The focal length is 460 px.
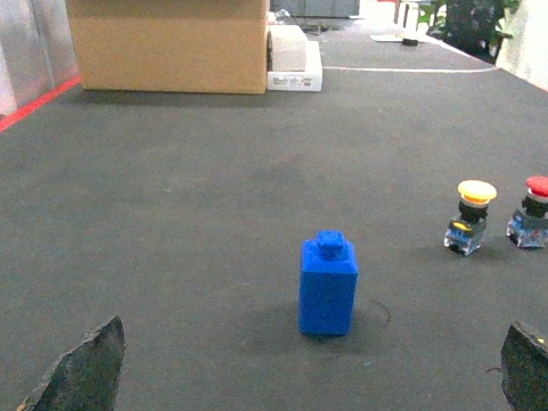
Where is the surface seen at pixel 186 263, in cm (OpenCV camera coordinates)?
(-9.7, 6.5, 50.3)

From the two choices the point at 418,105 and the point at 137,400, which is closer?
the point at 137,400

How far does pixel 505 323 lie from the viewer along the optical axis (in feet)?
1.385

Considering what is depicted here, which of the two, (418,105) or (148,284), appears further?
(418,105)

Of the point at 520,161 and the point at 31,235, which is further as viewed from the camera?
the point at 520,161

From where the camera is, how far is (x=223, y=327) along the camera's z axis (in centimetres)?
41.3

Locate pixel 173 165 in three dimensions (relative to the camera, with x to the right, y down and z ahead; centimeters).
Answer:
(-16.4, -6.4, 75.6)

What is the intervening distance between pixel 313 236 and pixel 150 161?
351 mm

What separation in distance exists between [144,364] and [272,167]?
1.453ft

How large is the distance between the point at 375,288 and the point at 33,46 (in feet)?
3.435

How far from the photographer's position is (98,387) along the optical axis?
86 millimetres

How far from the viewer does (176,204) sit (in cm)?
63.1

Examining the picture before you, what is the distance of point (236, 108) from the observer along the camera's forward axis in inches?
41.58

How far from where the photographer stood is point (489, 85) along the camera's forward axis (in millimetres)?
1319

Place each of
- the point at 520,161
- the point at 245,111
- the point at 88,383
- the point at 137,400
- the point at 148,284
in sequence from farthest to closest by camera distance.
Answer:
the point at 245,111 > the point at 520,161 > the point at 148,284 > the point at 137,400 > the point at 88,383

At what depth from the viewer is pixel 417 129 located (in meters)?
0.954

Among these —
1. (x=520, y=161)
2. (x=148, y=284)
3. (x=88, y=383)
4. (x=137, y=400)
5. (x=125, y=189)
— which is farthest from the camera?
(x=520, y=161)

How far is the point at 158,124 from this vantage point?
947 mm

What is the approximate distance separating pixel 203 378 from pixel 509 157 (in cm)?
69.8

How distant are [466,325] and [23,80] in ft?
3.514

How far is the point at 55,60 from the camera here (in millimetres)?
1219

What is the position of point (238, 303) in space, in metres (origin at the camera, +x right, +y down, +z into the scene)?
(-0.035, 0.096, 0.443)

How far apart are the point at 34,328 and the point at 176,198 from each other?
0.282 metres
